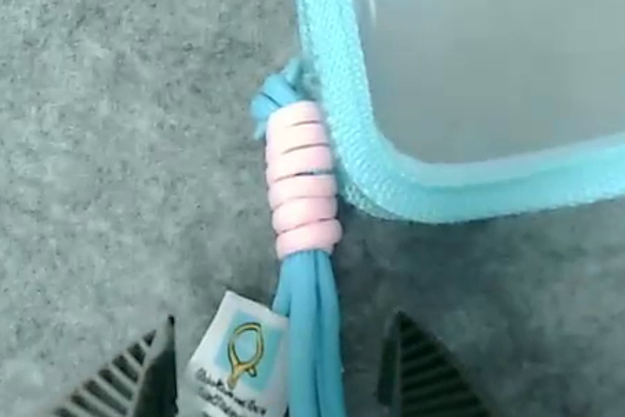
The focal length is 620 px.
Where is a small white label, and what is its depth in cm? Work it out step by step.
Position in the image: (236, 367)
Edges: (199, 345), (286, 388)
Apparent span = √((286 − 199)² + (388 − 345)²) = 97 px
True span ≈ 2.2 cm
Distance from the camera = focal length × true span / apparent span = 620 × 2.2 / 97 = 14.1 cm
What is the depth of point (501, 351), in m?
0.131
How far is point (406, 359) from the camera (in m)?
0.107
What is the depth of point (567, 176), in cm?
12.2
